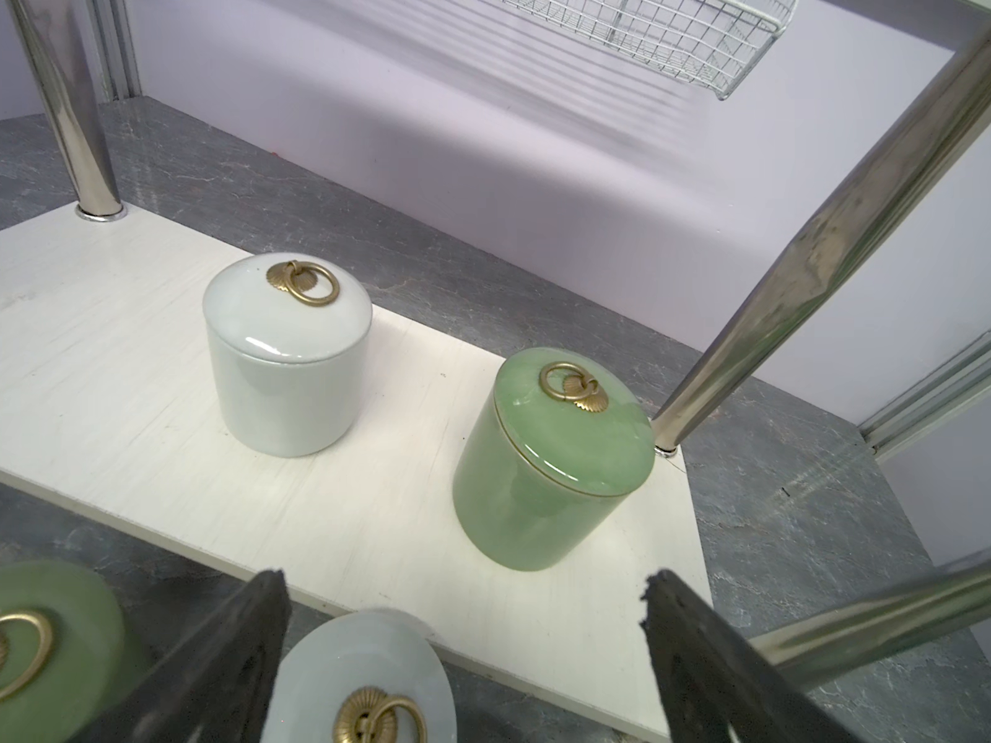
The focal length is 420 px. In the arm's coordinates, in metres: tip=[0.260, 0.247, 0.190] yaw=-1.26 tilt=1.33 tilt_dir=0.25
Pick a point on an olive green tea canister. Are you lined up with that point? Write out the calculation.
Olive green tea canister: at (558, 452)
Going straight down, the gripper lands at: (401, 701)
Gap right in the image ≈ 0.048 m
Gap up in the image ≈ 0.070 m
Image right, in the arm's axes = (cos(yaw), sin(yaw)) = (cos(-1.26), sin(-1.26)) = (0.306, -0.952)
Image up, in the arm's axes = (-sin(yaw), cos(yaw)) = (0.952, 0.306)
Move = gap right × image right + gap up × image up = 0.048 × (0.306, -0.952) + 0.070 × (0.952, 0.306) = (0.081, -0.024) m
Goal = tip + move = (0.260, 0.247) + (0.081, -0.024) = (0.341, 0.223) m
Length of the move = √(0.081² + (-0.024)²) = 0.084 m
Lined up (within 0.02 m)? 0.084 ≥ 0.02, so no
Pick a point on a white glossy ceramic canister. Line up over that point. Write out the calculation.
White glossy ceramic canister: at (286, 338)
Going straight down, the gripper lands at: (401, 701)
Gap right in the image ≈ -0.073 m
Gap up in the image ≈ 0.103 m
Image right, in the arm's axes = (cos(yaw), sin(yaw)) = (cos(-1.26), sin(-1.26)) = (0.306, -0.952)
Image up, in the arm's axes = (-sin(yaw), cos(yaw)) = (0.952, 0.306)
Move = gap right × image right + gap up × image up = -0.073 × (0.306, -0.952) + 0.103 × (0.952, 0.306) = (0.076, 0.101) m
Goal = tip + move = (0.260, 0.247) + (0.076, 0.101) = (0.336, 0.348) m
Length of the move = √(0.076² + 0.101²) = 0.126 m
Lined up before the move (within 0.02 m)? 0.126 ≥ 0.02, so no
